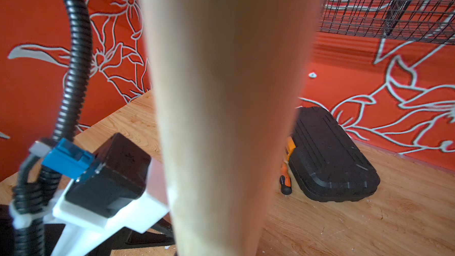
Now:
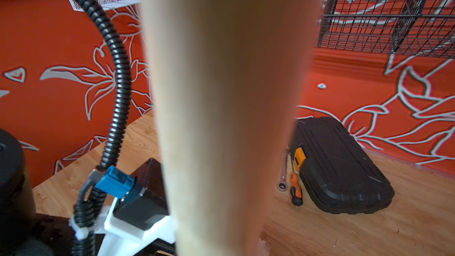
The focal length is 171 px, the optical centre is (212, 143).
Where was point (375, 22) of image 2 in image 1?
[368, 7]
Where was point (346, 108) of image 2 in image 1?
[335, 98]
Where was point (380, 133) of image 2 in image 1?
[367, 123]
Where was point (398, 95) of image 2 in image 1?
[385, 85]
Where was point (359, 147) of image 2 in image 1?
[347, 137]
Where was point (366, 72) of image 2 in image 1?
[356, 61]
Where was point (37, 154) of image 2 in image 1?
[7, 142]
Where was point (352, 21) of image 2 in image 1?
[345, 6]
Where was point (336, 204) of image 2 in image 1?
[324, 192]
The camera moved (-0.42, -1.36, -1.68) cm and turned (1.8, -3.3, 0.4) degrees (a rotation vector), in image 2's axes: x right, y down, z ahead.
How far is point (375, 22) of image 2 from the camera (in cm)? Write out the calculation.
Match in image 1: (368, 7)
Lens distortion: small, but non-square pixels can throw off triangulation
Depth by eye ≈ 34.4 cm
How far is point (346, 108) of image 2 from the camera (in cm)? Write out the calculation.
Match in image 1: (335, 98)
Lens distortion: small
Corrected for the turn = (335, 98) rotated by (-1.8, 3.3, -0.4) degrees = (349, 101)
Parallax in y = 101 − 108 = -7 px, too small to triangulate
Depth by eye ≈ 48.3 cm
